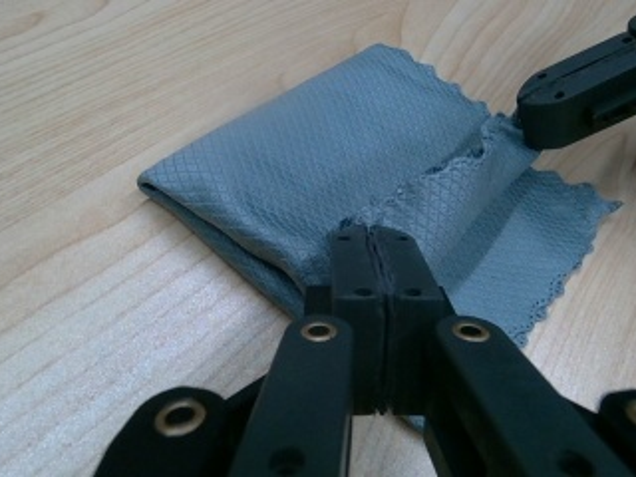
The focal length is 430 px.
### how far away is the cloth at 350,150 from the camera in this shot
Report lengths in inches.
6 inches

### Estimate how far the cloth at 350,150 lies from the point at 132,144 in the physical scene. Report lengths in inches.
3 inches

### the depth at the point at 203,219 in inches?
5 inches

